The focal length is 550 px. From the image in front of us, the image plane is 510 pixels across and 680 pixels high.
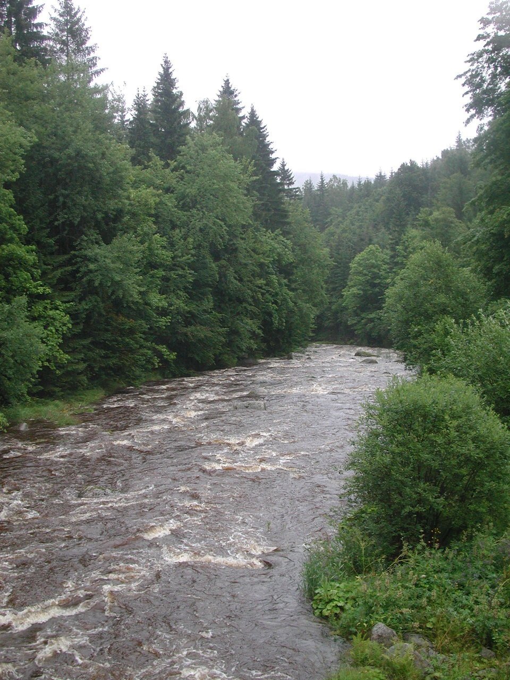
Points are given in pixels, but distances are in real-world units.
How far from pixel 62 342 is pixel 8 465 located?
10.3m

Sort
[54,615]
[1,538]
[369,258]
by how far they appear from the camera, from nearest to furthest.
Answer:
[54,615] < [1,538] < [369,258]

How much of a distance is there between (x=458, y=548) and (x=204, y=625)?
380 cm

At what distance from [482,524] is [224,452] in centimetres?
846

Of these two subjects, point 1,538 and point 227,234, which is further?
point 227,234

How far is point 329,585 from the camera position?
7938mm

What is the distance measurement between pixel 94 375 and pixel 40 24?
2021 centimetres

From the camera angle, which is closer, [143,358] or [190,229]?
[143,358]

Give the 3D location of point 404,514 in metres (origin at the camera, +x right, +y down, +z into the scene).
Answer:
(2.24, 2.63, 8.27)

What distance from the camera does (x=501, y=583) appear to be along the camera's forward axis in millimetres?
6953

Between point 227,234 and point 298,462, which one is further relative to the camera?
point 227,234

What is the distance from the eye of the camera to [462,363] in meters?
12.9

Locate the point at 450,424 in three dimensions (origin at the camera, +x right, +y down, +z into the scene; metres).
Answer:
(3.00, 1.29, 8.40)

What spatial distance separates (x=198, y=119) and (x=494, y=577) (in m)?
51.1

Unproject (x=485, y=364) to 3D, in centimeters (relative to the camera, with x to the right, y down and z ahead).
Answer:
(508, 54, 1208)

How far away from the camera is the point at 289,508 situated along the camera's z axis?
1165cm

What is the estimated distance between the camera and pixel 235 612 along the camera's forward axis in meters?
7.74

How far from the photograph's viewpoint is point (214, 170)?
3762 cm

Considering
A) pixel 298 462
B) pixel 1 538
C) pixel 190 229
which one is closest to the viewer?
pixel 1 538

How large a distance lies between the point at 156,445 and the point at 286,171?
190 feet

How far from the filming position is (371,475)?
28.6 feet

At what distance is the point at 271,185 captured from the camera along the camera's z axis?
51562mm

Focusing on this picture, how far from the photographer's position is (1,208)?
19.6 m
